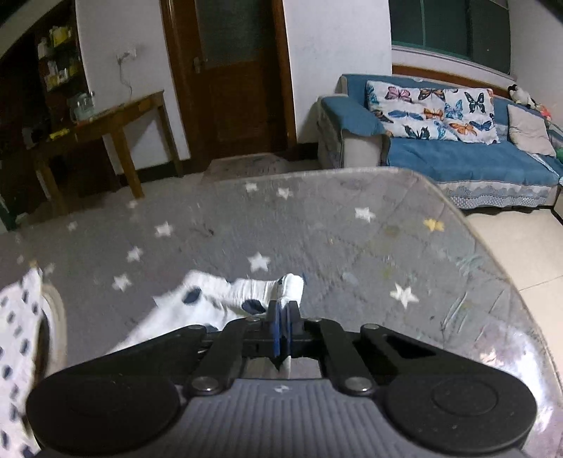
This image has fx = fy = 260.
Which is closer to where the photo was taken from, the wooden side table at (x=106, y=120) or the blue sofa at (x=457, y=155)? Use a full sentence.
Between the wooden side table at (x=106, y=120) and the blue sofa at (x=457, y=155), the one more in the foreground is the wooden side table.
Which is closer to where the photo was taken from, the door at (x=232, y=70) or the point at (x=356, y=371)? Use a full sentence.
Between the door at (x=232, y=70) and the point at (x=356, y=371), the one more in the foreground is the point at (x=356, y=371).
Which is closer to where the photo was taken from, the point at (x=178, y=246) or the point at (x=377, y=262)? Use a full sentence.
Between the point at (x=178, y=246) and the point at (x=377, y=262), the one more in the foreground is the point at (x=377, y=262).
